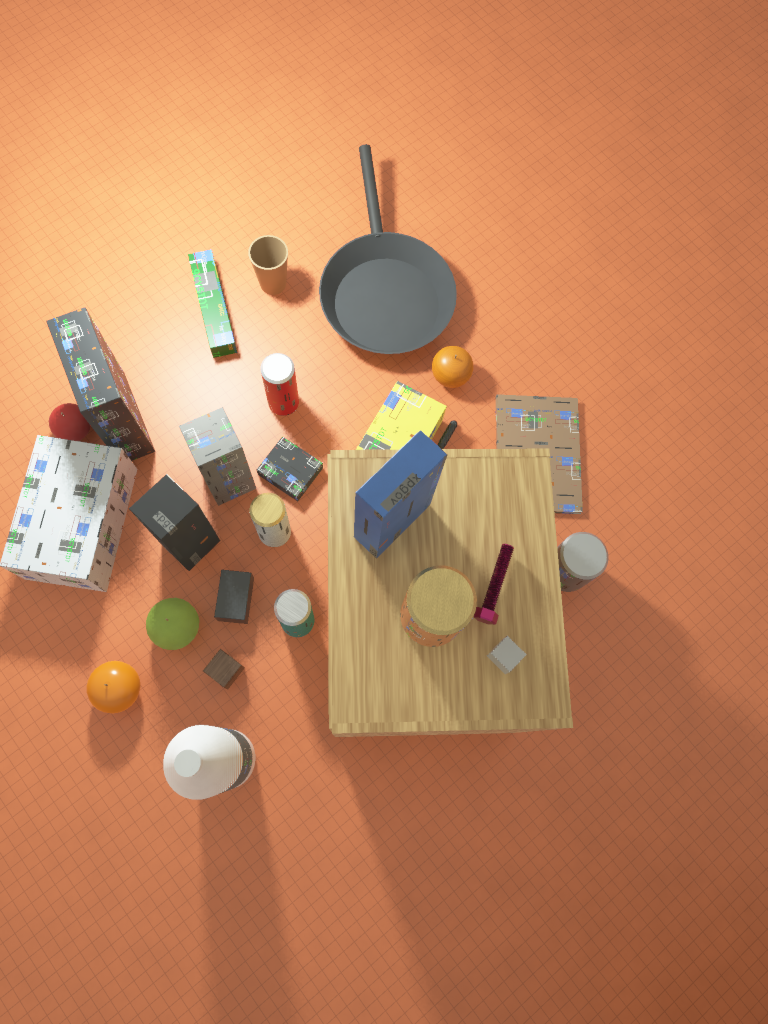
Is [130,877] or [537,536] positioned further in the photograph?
[130,877]

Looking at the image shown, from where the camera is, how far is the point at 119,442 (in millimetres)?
1263

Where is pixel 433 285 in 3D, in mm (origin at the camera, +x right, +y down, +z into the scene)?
(89, -409, 1456)

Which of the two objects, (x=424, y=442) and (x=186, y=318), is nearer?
(x=424, y=442)

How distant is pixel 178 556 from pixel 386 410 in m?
0.41

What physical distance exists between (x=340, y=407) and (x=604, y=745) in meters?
0.70

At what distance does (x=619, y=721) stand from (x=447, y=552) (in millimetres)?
496

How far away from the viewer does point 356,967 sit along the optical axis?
1147 millimetres

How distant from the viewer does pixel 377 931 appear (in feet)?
3.81

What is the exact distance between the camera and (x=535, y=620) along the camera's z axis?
3.124 ft

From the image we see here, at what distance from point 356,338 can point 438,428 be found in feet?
0.72

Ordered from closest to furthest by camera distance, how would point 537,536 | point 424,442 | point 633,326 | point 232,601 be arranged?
point 424,442 → point 537,536 → point 232,601 → point 633,326

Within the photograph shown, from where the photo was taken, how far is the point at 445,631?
2.736 feet

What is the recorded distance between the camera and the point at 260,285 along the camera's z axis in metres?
1.43

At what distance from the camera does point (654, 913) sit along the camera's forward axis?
118.4 centimetres

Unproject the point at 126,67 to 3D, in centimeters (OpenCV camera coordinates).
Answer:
(-50.0, -86.3, 156.6)

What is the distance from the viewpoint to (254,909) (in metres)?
1.16
